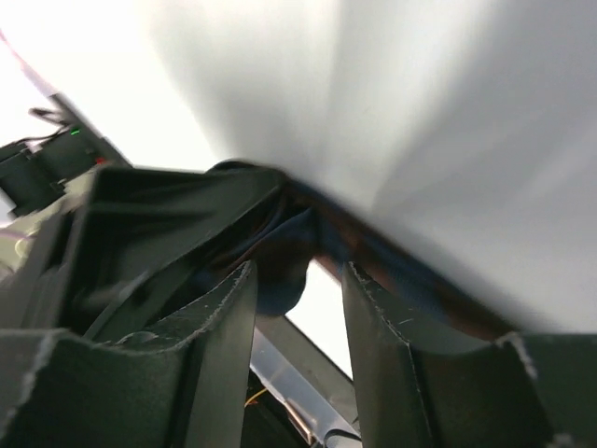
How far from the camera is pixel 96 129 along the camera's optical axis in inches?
20.34

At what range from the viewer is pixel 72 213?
0.155 metres

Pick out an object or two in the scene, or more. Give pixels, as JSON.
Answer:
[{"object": "tie", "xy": [284, 257]}]

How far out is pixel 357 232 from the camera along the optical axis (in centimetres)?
15.8

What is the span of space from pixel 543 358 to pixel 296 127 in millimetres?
132

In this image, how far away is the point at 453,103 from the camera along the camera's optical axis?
0.303 ft

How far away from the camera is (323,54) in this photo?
4.56 inches

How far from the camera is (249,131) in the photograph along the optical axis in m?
0.183

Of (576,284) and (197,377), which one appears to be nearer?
(197,377)

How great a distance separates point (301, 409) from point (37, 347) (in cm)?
76.9

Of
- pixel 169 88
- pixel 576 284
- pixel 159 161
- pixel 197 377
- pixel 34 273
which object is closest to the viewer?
pixel 197 377

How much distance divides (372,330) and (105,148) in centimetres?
51.5

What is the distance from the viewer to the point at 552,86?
7.4 cm

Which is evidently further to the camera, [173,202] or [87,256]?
[173,202]

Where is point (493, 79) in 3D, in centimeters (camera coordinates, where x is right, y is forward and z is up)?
(4.3, 8.2, 3.3)

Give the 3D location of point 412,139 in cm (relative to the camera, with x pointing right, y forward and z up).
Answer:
(3.3, 11.0, 2.6)

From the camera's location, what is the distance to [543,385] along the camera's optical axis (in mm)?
32

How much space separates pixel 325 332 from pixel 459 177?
0.689ft
